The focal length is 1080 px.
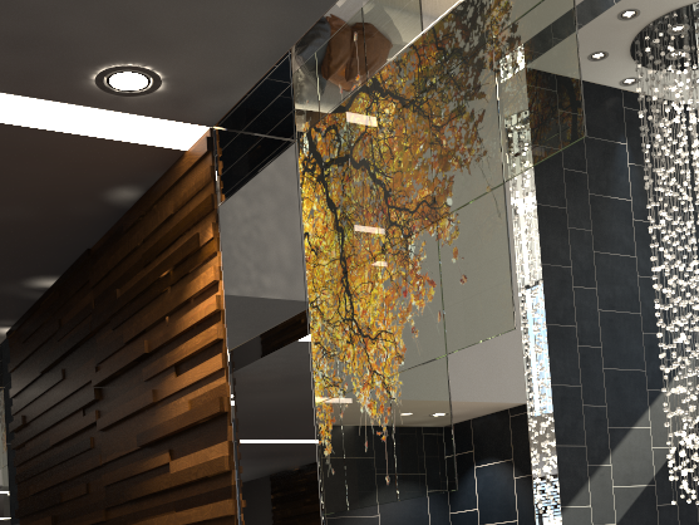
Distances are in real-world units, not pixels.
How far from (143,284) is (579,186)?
7262 millimetres

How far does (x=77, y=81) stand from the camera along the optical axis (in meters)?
3.34

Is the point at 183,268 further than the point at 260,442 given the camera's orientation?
Yes

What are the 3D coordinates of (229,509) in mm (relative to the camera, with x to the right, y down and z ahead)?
(-380, 760, 3329)

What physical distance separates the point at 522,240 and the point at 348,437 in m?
5.32

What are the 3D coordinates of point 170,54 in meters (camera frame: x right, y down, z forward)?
(-0.50, -0.55, 3.23)

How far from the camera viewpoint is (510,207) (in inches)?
401

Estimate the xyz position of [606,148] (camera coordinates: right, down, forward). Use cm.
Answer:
(248, -104, 1102)

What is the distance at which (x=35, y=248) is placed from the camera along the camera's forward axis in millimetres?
4693

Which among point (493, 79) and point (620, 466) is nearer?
point (493, 79)

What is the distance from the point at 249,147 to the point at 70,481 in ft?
6.58

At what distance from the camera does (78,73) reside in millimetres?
3294

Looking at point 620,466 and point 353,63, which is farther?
point 620,466

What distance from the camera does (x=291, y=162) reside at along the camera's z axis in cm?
382

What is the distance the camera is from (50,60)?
127 inches

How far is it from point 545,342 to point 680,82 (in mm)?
2656

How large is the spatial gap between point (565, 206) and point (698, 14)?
1889 mm

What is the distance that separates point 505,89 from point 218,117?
1280 millimetres

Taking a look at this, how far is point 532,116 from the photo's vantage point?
13.9 feet

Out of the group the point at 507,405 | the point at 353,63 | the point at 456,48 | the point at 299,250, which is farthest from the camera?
the point at 507,405

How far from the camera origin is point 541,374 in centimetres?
985

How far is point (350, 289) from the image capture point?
5283mm

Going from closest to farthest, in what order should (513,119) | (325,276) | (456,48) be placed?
(513,119), (456,48), (325,276)
